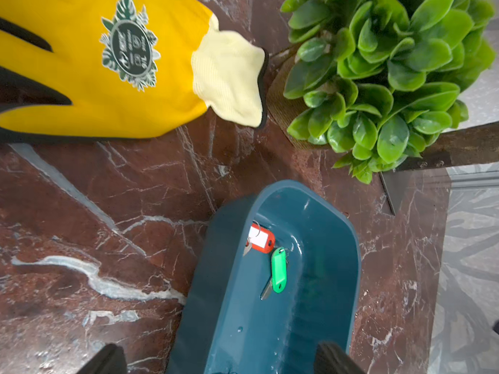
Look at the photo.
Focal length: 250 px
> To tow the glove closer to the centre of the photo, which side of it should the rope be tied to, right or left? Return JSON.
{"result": "right"}
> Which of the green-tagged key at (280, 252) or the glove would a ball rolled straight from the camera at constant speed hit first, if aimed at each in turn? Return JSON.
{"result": "the glove"}
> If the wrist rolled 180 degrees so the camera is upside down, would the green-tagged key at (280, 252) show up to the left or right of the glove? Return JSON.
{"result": "left"}
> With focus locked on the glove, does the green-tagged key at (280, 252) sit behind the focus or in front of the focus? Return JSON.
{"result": "behind the focus"}
